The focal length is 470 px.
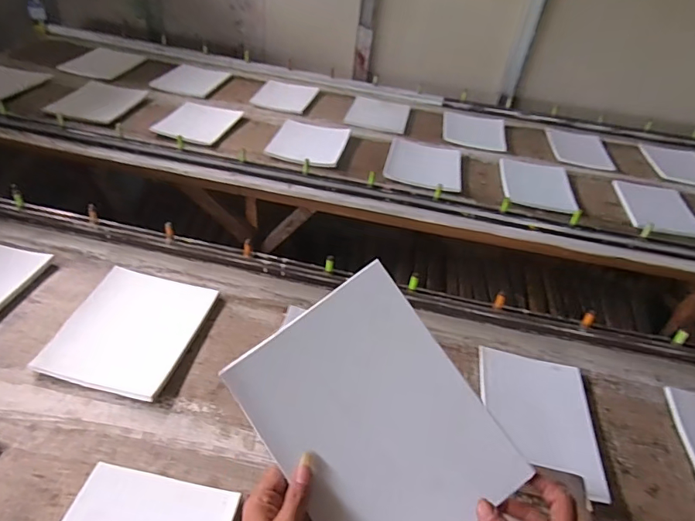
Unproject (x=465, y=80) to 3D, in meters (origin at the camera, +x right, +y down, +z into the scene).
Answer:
(0.488, -0.747, 1.957)

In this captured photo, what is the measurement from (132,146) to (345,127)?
646 mm

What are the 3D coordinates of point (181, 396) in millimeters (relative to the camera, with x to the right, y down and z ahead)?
(-280, 230, 797)

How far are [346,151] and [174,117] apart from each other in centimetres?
52.9

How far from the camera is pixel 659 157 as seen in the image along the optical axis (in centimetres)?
158.9

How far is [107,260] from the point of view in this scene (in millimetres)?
1008

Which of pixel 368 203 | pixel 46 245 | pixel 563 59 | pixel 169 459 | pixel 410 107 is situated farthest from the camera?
pixel 563 59

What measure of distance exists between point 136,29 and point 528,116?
168.9 cm

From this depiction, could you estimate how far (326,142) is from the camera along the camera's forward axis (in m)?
1.437

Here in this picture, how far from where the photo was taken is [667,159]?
5.183 feet

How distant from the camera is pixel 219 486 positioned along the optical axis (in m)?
0.695

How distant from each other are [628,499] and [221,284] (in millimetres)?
818

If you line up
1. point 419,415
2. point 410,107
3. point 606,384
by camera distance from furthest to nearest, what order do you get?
1. point 410,107
2. point 606,384
3. point 419,415

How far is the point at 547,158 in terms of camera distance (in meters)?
1.531

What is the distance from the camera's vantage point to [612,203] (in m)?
1.376

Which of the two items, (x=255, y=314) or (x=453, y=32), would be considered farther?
(x=453, y=32)

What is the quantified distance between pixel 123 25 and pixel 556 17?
75.41 inches

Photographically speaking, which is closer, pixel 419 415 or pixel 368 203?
pixel 419 415

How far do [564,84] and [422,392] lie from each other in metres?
2.258

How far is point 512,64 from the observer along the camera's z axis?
1885 millimetres

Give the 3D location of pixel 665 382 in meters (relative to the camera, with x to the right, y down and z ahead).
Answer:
(0.625, 0.239, 0.929)

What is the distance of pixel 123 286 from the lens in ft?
3.074

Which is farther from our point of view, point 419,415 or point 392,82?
point 392,82
